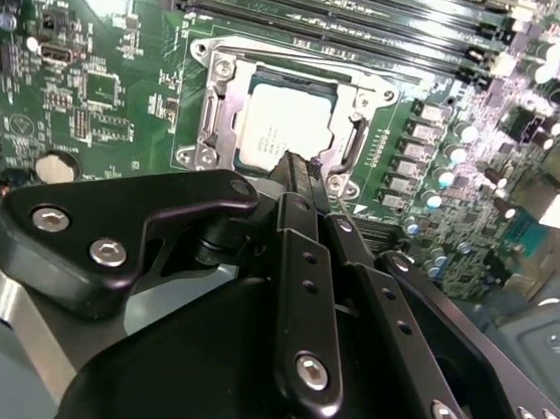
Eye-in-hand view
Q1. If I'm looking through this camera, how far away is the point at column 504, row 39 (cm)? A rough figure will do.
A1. It's about 17 centimeters away.

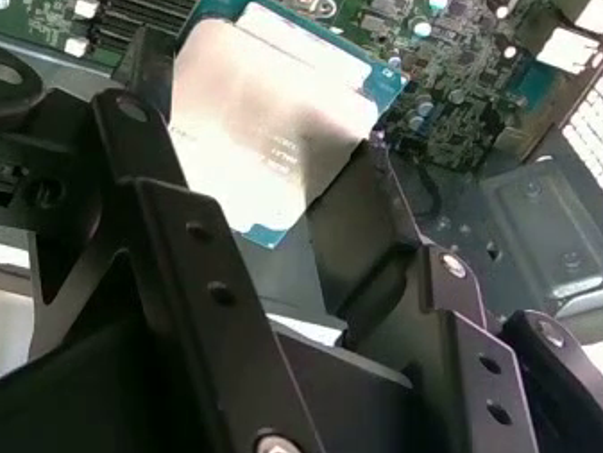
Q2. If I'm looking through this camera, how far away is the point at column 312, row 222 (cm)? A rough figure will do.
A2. It's about 16 centimeters away.

